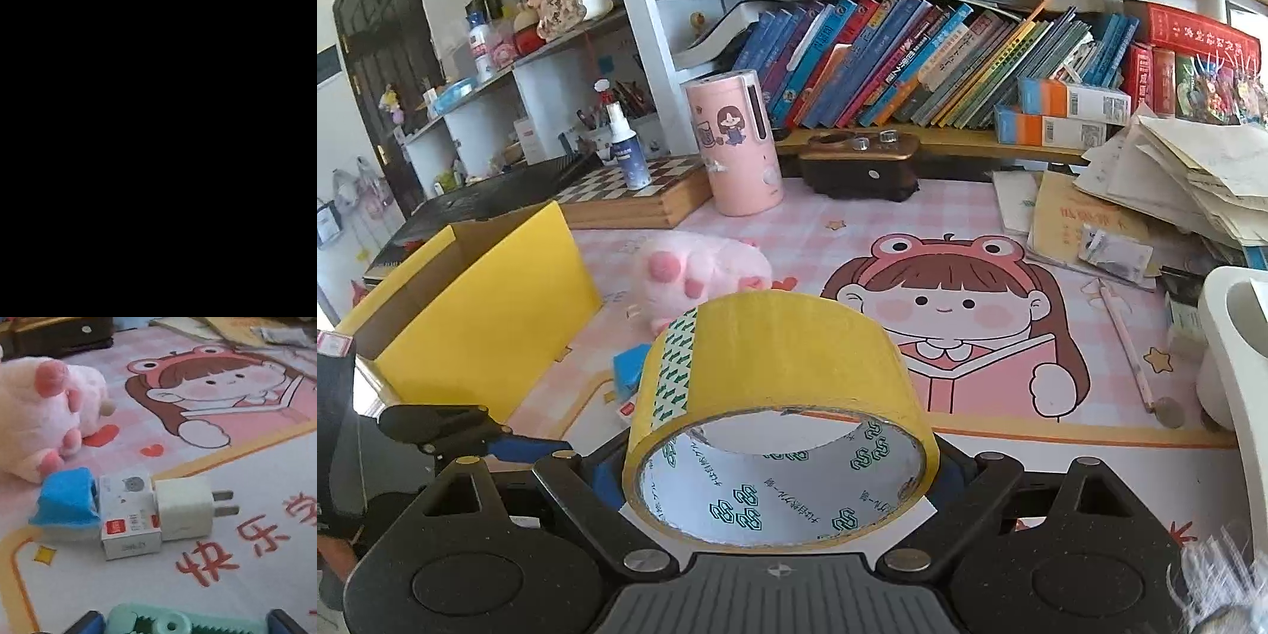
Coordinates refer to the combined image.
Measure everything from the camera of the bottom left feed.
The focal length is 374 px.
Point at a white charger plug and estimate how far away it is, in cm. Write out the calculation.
Location: (191, 508)
Edges: (193, 476), (200, 537)
Size in the image = sqrt((200 - 193)^2 + (537 - 476)^2) = 61 px
Real size: about 3.3 cm
Depth = focal length * real size / size in the image = 374 * 3.3 / 61 = 20.2 cm
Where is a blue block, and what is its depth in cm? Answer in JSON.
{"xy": [66, 498], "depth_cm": 18.7}
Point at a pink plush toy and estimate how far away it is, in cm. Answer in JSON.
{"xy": [36, 413], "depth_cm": 20.3}
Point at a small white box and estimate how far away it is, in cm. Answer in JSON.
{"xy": [128, 517], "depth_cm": 19.0}
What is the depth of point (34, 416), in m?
0.20
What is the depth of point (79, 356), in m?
0.42
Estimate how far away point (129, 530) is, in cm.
18.3
